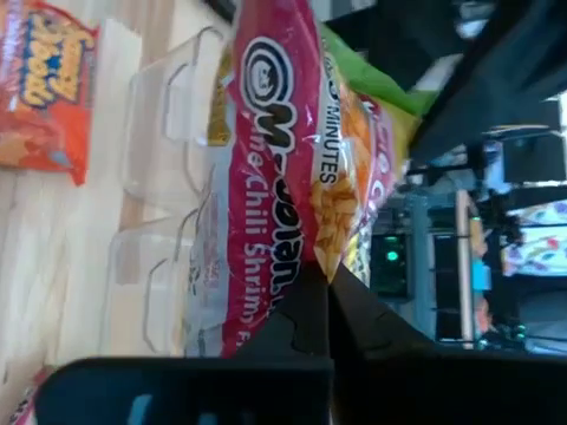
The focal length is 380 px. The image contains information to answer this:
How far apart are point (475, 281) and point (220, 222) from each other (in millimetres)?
2797

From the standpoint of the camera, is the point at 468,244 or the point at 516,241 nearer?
the point at 468,244

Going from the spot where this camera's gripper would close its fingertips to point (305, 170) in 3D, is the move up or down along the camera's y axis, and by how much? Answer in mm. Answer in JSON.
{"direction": "up", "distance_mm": 30}

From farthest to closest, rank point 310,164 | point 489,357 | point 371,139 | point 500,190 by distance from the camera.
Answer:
point 500,190
point 371,139
point 310,164
point 489,357

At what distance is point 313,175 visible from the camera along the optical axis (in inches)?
3.82

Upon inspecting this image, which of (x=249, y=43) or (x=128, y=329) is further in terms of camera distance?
(x=128, y=329)

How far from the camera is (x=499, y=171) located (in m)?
2.887

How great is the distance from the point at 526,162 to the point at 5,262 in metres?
3.269

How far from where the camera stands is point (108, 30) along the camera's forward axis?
38.4cm

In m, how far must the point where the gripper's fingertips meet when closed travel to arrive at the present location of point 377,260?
2.618

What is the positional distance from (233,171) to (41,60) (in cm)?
27.3

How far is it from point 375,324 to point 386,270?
2.643m

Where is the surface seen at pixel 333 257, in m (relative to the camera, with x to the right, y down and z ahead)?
(0.013, 0.011, 0.097)

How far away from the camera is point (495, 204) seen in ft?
9.859

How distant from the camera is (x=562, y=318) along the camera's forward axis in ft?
10.267

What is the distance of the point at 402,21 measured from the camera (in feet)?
0.599

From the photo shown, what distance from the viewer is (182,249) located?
0.454 metres

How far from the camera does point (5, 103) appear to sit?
268mm

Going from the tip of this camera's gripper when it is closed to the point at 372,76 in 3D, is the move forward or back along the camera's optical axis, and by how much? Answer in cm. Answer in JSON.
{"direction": "forward", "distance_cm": 3.0}

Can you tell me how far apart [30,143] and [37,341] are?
0.161 metres

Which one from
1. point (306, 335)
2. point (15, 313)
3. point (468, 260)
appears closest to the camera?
point (306, 335)

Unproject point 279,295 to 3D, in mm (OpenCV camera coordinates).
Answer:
(-1, 22, 103)

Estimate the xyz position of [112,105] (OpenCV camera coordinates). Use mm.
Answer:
(-173, -108, 384)

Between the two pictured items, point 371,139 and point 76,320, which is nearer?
point 371,139

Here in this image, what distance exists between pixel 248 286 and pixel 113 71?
36.6 cm

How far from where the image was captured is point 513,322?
3.013 meters

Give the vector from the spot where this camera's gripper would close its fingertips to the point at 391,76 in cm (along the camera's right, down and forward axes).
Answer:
(4.4, -8.8, 8.2)
